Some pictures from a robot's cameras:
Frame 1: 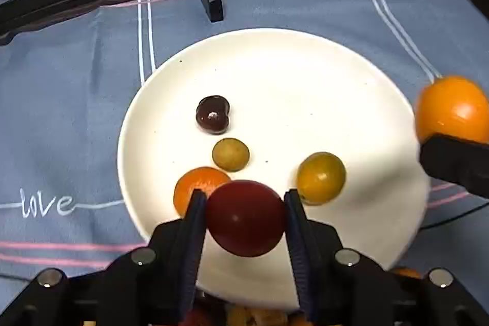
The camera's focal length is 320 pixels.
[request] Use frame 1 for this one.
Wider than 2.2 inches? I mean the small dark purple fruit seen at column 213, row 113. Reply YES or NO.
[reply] NO
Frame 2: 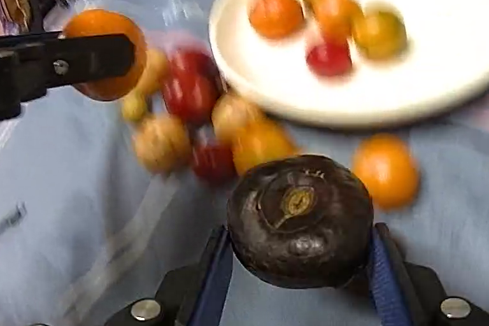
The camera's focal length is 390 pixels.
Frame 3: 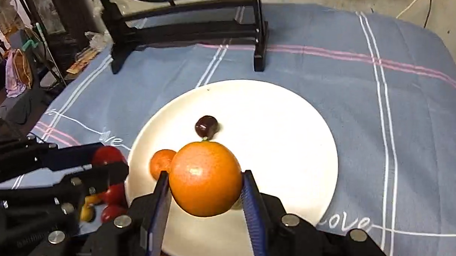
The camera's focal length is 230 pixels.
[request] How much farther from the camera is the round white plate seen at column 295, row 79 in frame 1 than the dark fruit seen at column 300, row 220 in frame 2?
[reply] 7.8 inches
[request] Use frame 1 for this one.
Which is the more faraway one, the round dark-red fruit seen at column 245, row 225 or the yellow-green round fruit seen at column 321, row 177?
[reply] the yellow-green round fruit
